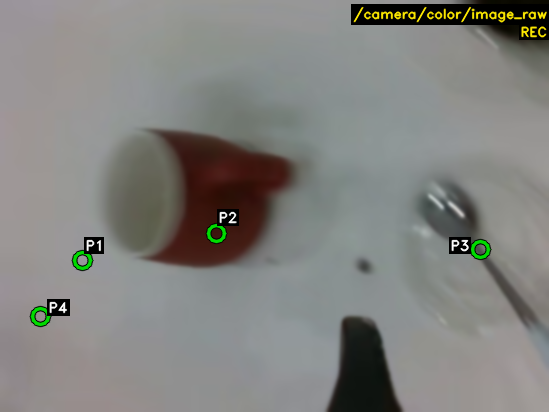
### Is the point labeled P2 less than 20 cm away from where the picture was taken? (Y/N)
N.

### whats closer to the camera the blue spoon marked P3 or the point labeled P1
The blue spoon marked P3.

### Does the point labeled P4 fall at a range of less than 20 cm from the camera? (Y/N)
N.

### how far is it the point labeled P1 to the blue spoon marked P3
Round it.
38 cm.

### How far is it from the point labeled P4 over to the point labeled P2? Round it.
32 cm.

